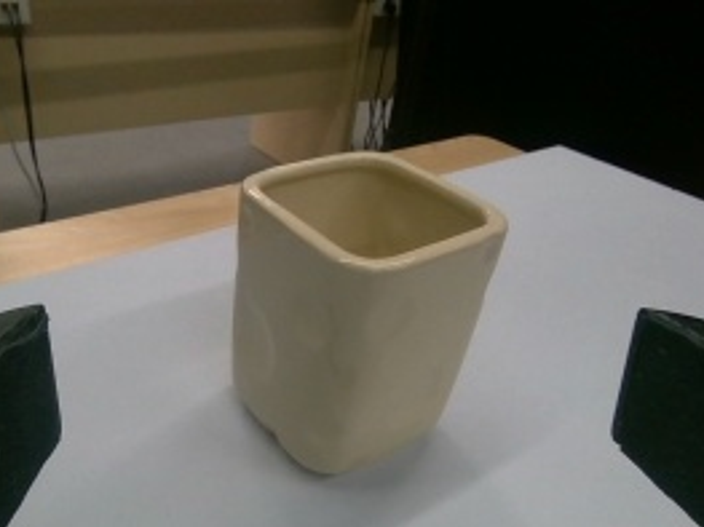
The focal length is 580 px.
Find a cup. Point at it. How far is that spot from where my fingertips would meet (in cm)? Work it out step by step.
Where the fingertips would meet: at (327, 331), depth ~ 11.2 cm
Cup: at (365, 306), depth ~ 18.6 cm
Ahead = object depth - fingertip depth = 18.6 - 11.2 = 7.4 cm
Right of the fingertips ~ 1.9 cm
Down from the fingertips ~ -0.7 cm
Total distance = sqrt(ahead**2 + right**2 + down**2) = sqrt(7.4**2 + 1.9**2 + (-0.7)**2) = 7.7 cm
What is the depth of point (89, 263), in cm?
36.8
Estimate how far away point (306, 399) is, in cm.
22.3
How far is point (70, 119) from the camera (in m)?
1.508
